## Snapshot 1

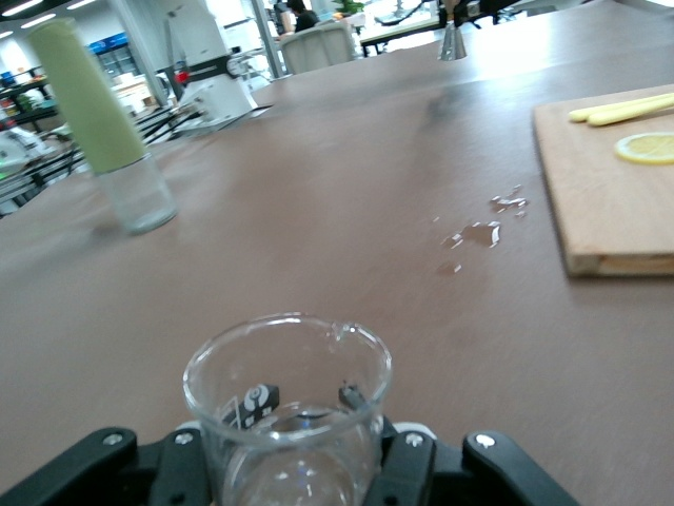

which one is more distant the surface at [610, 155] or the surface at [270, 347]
The surface at [610, 155] sits farther back.
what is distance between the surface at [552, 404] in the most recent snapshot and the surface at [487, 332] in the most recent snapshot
Roughly 54 mm in a straight line.
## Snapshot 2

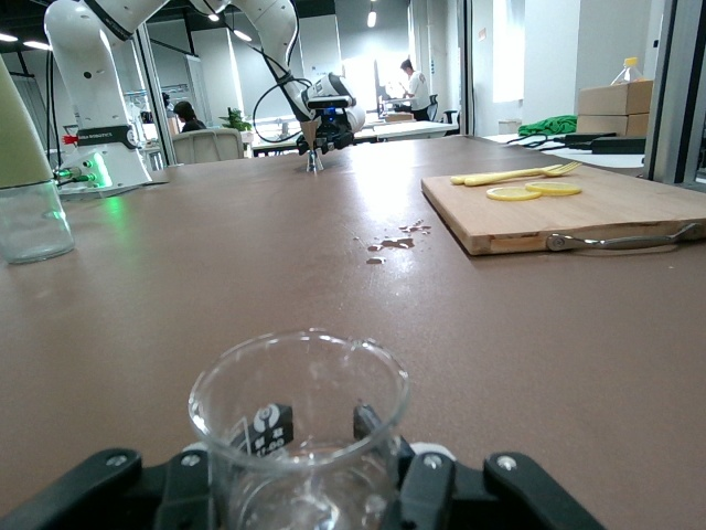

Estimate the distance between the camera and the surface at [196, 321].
282 mm from the camera.
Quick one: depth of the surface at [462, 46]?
Estimated at 1489 mm.
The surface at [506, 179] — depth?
Roughly 546 mm.
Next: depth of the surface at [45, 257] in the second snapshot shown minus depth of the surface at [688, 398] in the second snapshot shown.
It's 314 mm deeper.
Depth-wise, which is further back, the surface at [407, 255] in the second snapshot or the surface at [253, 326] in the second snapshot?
The surface at [407, 255] in the second snapshot is deeper.
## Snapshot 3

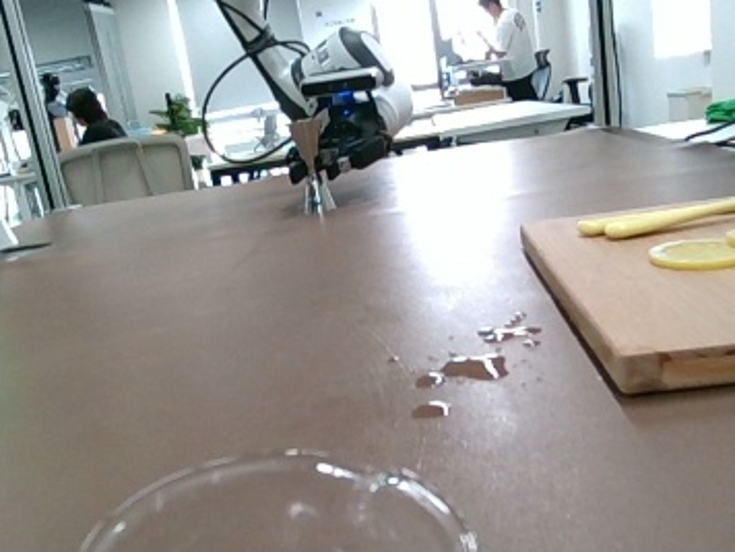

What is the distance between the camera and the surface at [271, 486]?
Approximately 163 mm.
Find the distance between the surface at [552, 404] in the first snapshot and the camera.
Roughly 184 mm from the viewpoint.
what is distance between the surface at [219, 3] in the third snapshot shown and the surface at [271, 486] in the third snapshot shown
Roughly 1052 mm.
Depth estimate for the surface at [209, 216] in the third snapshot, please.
The depth is 1191 mm.
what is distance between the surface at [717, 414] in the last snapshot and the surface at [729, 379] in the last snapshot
I get 25 mm.
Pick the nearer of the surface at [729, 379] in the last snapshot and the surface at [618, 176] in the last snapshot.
Pretty sure it's the surface at [729, 379] in the last snapshot.
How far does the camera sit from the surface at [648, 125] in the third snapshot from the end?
I'd say 365 mm.
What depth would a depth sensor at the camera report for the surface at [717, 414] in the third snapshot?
Roughly 285 mm.
